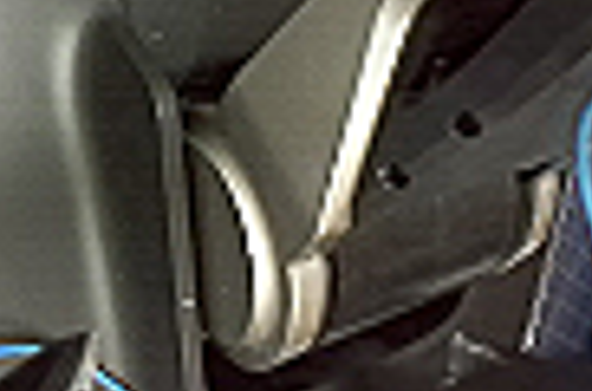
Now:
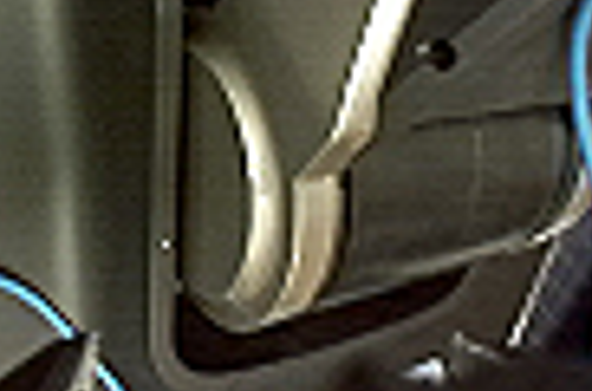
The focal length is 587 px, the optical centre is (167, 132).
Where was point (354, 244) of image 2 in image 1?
[345, 290]
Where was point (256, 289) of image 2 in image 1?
[267, 335]
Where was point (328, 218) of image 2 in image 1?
[319, 279]
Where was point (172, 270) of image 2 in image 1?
[197, 324]
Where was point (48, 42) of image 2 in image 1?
[72, 148]
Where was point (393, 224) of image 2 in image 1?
[374, 271]
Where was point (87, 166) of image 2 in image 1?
[116, 247]
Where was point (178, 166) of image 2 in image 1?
[192, 239]
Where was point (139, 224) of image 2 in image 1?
[165, 292]
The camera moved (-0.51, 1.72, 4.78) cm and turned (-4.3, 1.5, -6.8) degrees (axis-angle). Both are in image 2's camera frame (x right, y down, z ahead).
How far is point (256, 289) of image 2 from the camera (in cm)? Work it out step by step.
In image 1: (267, 335)
Lens distortion: small
With the camera's turn undone = (267, 335) rotated by (4.3, -1.5, 6.8) degrees = (228, 295)
Disparity in x = 228 - 256 = -28 px
Pixels from centre = 228 - 167 = 61 px
Depth = (focal length * move right - pixels from centre * move ahead) / disparity = (587 * (-0.51) - 61 * 4.78) / (-28) = (-299.37 - 291.58) / (-28) = -590.95 / (-28) = 21.1 cm
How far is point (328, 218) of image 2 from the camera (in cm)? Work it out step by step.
In image 1: (319, 279)
Lens distortion: small
With the camera's turn undone = (319, 279) rotated by (4.3, -1.5, 6.8) degrees = (285, 248)
Disparity in x = 285 - 328 = -43 px
Pixels from centre = 285 - 167 = 118 px
Depth = (focal length * move right - pixels from centre * move ahead) / disparity = (587 * (-0.51) - 118 * 4.78) / (-43) = (-299.37 - 564.04) / (-43) = -863.41 / (-43) = 20.1 cm
